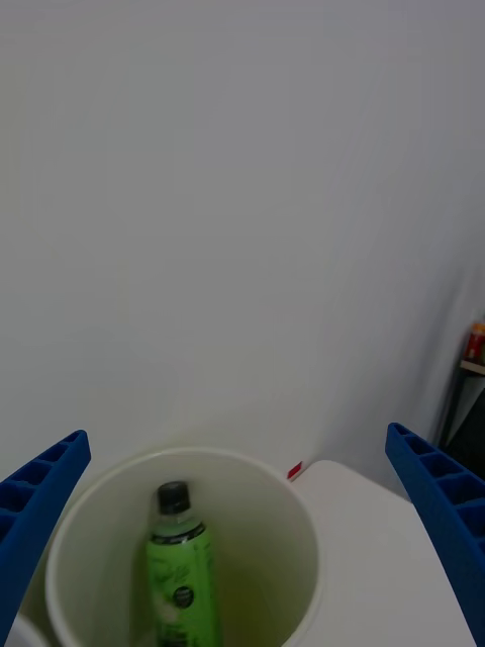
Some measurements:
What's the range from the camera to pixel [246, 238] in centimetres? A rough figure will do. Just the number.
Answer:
42
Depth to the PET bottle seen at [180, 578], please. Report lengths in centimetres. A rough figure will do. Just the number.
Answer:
36
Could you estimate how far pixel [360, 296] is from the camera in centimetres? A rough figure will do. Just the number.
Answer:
62
